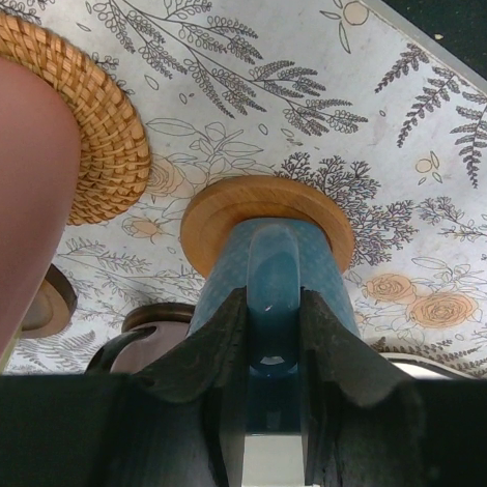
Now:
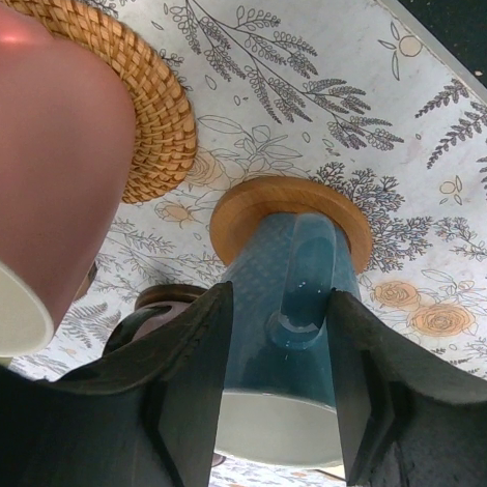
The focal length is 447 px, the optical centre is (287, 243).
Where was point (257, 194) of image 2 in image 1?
[225, 197]
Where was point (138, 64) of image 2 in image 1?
[70, 72]
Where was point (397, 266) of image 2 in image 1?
[385, 258]
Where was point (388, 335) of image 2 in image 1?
[341, 334]
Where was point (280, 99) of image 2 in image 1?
[228, 91]
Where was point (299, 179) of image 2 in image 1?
[265, 176]
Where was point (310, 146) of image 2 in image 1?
[269, 139]
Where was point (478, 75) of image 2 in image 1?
[438, 38]
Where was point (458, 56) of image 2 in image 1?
[413, 20]
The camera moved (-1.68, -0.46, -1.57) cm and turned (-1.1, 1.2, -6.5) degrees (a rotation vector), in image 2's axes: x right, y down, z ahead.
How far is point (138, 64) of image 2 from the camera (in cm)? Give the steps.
Same point in image 1: (70, 72)
Lens distortion: small
Without the rotation = (70, 72) rotated by (1.1, -1.2, 6.5) degrees = (78, 36)
Parallax in x = 78 - 138 = -60 px
Pixels from centre = 78 - 287 = -209 px
Depth = (focal length × move right - pixels from centre × move ahead) / parallax = (447 × (-1.68) - (-209) × (-1.57)) / (-60) = (-750.96 - 328.13) / (-60) = -1079.09 / (-60) = 18.0 cm
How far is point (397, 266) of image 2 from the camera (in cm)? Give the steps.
Same point in image 1: (385, 258)
Lens distortion: small
Without the rotation = (385, 258) rotated by (1.1, -1.2, 6.5) degrees = (373, 260)
Parallax in x = 373 - 397 = -24 px
Pixels from centre = 373 - 287 = 86 px
Depth = (focal length × move right - pixels from centre × move ahead) / parallax = (447 × (-1.68) - 86 × (-1.57)) / (-24) = (-750.96 - (-135.02)) / (-24) = -615.94 / (-24) = 25.7 cm
